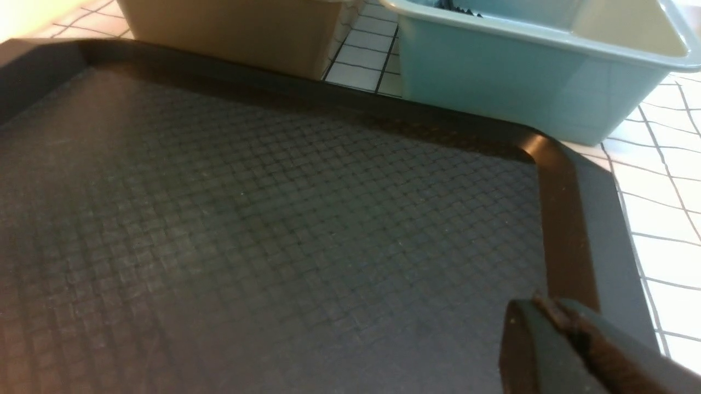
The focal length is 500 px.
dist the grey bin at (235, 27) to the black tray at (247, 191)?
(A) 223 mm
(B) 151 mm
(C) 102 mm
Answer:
(B)
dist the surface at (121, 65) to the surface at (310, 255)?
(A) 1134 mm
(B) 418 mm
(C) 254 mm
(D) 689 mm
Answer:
(C)
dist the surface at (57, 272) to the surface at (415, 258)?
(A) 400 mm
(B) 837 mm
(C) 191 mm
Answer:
(C)
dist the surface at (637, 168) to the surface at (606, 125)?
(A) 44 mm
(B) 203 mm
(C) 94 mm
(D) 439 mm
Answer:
(A)
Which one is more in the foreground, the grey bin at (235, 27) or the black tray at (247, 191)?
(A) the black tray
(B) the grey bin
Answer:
(A)
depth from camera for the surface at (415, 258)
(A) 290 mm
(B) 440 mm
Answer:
(A)
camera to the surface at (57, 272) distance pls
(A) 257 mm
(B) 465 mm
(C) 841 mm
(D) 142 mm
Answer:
(A)
